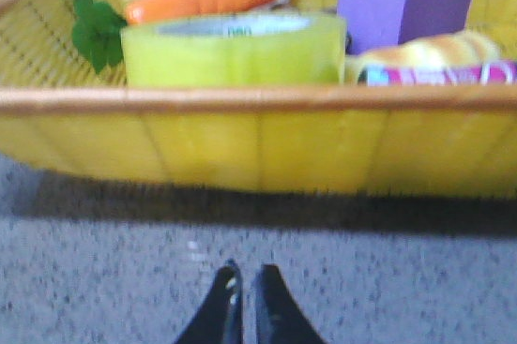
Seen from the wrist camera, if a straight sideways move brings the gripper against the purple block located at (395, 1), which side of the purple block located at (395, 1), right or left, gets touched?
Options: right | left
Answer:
left
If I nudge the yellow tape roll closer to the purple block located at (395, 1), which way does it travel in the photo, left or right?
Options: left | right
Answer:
right
